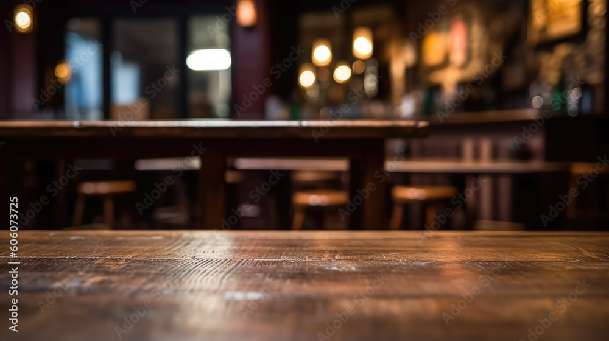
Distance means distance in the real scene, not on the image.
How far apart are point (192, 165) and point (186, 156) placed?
2.41 metres

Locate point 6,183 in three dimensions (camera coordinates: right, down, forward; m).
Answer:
(-1.17, 0.05, 1.63)

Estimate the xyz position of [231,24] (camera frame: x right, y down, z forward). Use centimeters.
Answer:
(-102, -204, 577)

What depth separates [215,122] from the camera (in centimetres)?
162

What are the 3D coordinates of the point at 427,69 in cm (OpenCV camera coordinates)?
(194, -159, 650)

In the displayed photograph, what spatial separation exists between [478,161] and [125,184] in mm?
3360

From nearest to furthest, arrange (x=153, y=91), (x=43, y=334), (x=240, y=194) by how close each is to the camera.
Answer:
(x=43, y=334) → (x=240, y=194) → (x=153, y=91)

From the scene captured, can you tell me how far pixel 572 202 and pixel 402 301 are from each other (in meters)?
3.45

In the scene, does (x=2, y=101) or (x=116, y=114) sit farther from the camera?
(x=2, y=101)

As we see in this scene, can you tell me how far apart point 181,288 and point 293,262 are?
0.73 feet

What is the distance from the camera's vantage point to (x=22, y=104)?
634 cm

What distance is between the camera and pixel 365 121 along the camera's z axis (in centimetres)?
160

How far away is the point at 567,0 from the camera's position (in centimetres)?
429

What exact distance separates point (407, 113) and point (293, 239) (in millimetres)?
4666

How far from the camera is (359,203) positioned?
1.80 m

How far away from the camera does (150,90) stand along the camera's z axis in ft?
30.9

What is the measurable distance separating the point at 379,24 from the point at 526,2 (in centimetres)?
278

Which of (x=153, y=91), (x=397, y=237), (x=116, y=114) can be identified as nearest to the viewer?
(x=397, y=237)

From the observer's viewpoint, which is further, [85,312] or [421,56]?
[421,56]

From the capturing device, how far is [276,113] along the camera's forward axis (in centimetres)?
535

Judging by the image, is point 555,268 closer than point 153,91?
Yes

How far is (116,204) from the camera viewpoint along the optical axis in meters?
4.66

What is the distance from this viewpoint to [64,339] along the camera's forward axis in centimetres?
47
